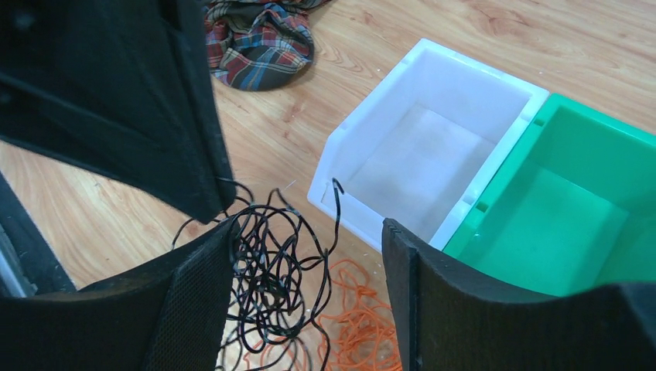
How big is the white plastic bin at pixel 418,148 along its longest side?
18.4 cm
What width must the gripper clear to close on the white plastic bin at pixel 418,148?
11.9 cm
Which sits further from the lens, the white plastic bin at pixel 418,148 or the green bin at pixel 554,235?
the white plastic bin
